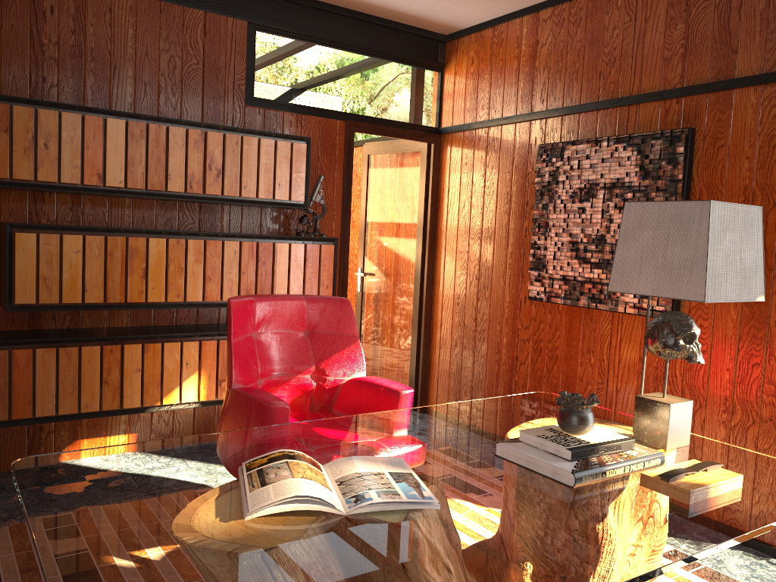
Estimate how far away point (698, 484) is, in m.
1.671
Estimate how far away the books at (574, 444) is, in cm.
186.8
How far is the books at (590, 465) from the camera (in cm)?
185.5
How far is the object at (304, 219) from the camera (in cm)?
382.8
